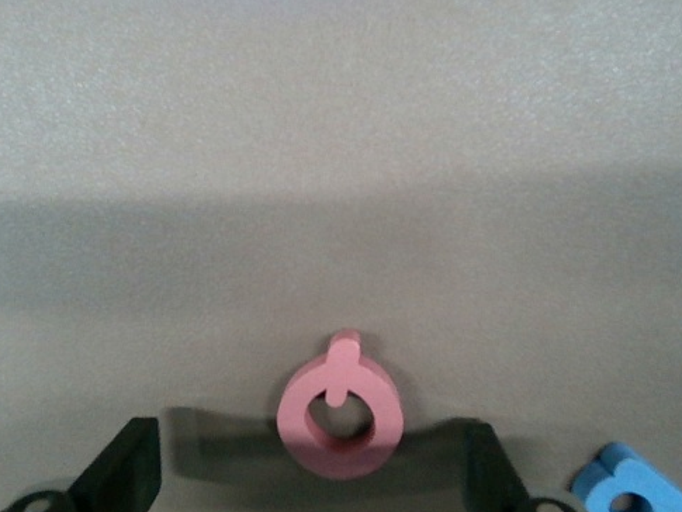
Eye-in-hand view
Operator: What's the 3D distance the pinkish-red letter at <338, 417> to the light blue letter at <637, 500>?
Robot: Approximately 8.2 cm
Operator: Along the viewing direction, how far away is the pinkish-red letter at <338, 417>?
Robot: Approximately 14.9 cm
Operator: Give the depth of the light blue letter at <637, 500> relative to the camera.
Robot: Approximately 14.3 cm
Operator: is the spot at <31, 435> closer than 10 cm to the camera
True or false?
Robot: False
